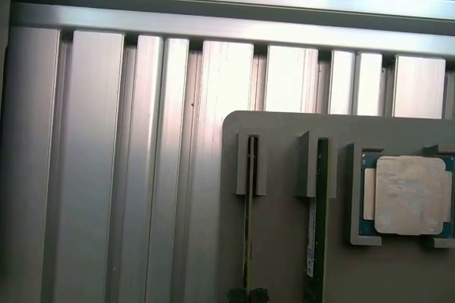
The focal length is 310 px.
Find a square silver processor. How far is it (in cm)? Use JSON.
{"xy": [412, 202], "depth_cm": 16.9}
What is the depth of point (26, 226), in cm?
18.8
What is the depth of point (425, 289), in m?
0.18
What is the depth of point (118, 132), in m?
0.19
